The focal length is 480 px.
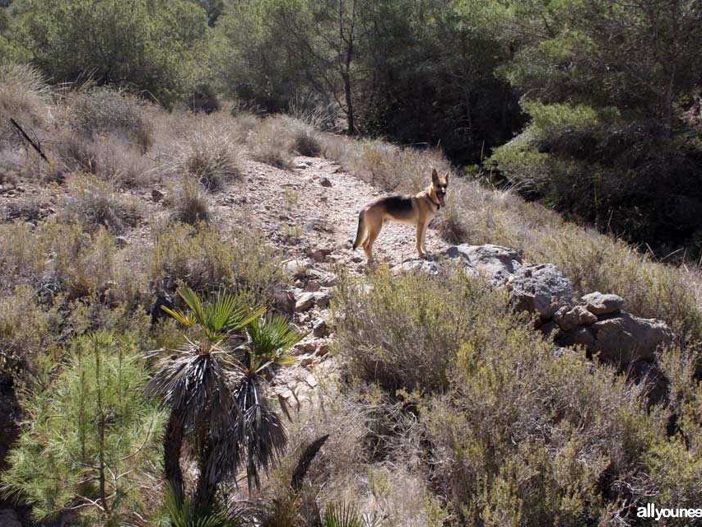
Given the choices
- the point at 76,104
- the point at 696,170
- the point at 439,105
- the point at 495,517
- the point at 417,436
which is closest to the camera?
the point at 495,517

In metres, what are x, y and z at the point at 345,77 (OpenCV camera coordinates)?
(-0.19, -6.12, 15.67)

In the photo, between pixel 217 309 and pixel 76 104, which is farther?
pixel 76 104

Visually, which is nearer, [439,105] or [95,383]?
[95,383]

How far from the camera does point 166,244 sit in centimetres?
502

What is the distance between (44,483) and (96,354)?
732 mm

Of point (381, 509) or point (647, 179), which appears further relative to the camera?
point (647, 179)

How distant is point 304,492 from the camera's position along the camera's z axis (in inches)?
106

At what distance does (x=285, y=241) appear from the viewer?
637 cm

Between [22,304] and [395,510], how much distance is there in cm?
327

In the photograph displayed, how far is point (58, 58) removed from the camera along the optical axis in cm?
1147

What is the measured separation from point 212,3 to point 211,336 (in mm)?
35914

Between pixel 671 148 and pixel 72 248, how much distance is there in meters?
9.95

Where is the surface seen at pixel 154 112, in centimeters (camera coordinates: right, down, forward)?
(-417, -320, 1010)

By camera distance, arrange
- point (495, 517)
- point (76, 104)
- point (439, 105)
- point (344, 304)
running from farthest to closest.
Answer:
point (439, 105), point (76, 104), point (344, 304), point (495, 517)

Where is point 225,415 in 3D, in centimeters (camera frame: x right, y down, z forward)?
(-65, 79, 247)

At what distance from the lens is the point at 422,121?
1606 cm

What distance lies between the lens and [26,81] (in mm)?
9078

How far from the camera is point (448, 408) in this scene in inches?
121

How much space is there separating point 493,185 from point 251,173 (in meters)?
5.02

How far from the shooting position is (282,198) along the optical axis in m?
7.57

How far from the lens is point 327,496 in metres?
2.80

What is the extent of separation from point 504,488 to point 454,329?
1.30 m
